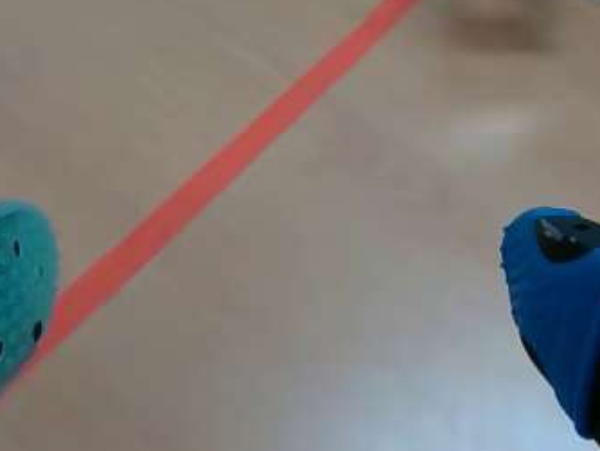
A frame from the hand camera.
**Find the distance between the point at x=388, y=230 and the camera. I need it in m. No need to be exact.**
0.42 meters from the camera.

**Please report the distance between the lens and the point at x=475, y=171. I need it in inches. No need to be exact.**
Maybe 18 inches.

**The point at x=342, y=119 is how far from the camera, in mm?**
The point at x=342, y=119 sits about 463 millimeters away.

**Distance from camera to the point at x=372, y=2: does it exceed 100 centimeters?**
No.

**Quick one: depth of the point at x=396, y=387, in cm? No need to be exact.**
Around 37 centimeters.

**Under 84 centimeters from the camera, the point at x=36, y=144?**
Yes.

